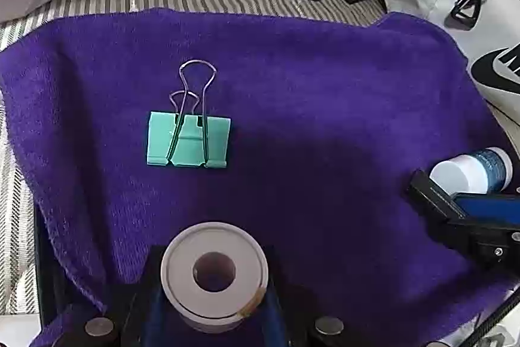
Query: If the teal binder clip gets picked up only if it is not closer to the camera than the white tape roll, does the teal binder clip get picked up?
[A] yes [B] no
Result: [A]
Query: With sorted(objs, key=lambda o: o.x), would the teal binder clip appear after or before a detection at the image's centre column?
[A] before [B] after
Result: [A]
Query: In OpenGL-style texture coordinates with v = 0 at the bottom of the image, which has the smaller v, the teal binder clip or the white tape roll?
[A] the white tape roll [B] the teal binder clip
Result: [A]
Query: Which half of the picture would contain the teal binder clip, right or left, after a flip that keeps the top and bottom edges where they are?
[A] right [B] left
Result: [A]
